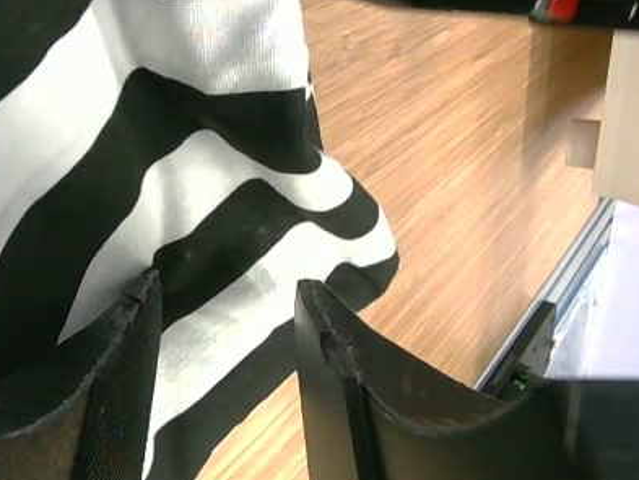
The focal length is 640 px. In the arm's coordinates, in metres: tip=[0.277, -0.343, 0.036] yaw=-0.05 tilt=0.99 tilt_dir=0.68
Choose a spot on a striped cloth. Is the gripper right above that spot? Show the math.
Striped cloth: at (17, 87)
Going straight down, the gripper lands at: (194, 274)
Gap right in the picture ≈ -0.041 m
Gap up in the picture ≈ 0.048 m
Picture right, in the arm's axes = (cos(yaw), sin(yaw)) = (cos(-0.05), sin(-0.05)) = (0.999, -0.050)
Picture up, in the arm's axes = (-sin(yaw), cos(yaw)) = (0.050, 0.999)
Move = gap right × picture right + gap up × picture up = -0.041 × (0.999, -0.050) + 0.048 × (0.050, 0.999) = (-0.039, 0.050) m
New position = tip + move = (0.277, -0.343) + (-0.039, 0.050) = (0.238, -0.293) m
Length of the move = √((-0.039)² + 0.050²) = 0.063 m
Lined up (within 0.02 m)? 0.063 ≥ 0.02, so no
